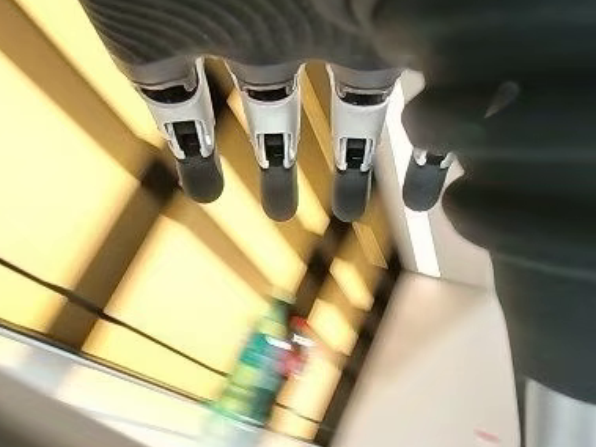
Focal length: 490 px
Depth-wise, the point at x=544, y=436 or the point at x=552, y=186: which comes first? Reply in plain English.
Answer:
That would be the point at x=552, y=186.
Quick sanity check: the point at x=568, y=339 more than 17 cm out from the camera?
Answer:
No.
how far away is the point at x=272, y=188 from the camera in this shot
(in centimetres) Reply in plain English.
Answer:
Roughly 19.2 cm from the viewpoint.
Determine the distance from the point at x=272, y=188 to the point at x=510, y=268. (in centimetres) Reply in plain English.
Answer:
They're about 12.6 cm apart.
What's the z-distance of the point at x=510, y=268 from the camera? (in centimetres) Reply in plain English.
Answer:
It's 7.4 cm away.
